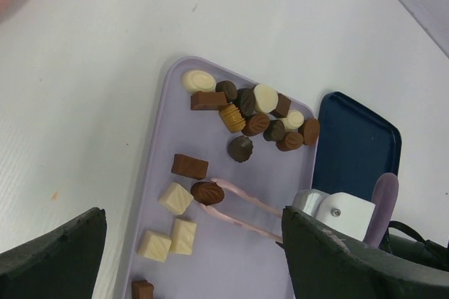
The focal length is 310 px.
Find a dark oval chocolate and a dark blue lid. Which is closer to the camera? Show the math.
Dark oval chocolate: at (208, 193), depth ≈ 31.1 cm
Dark blue lid: at (361, 141), depth ≈ 47.1 cm
Depths: 31.1 < 47.1
Answer: dark oval chocolate
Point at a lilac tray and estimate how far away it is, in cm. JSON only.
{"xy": [224, 285], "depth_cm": 35.2}
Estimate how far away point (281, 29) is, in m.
0.400
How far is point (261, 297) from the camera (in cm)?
37.7
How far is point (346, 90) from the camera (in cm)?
45.9
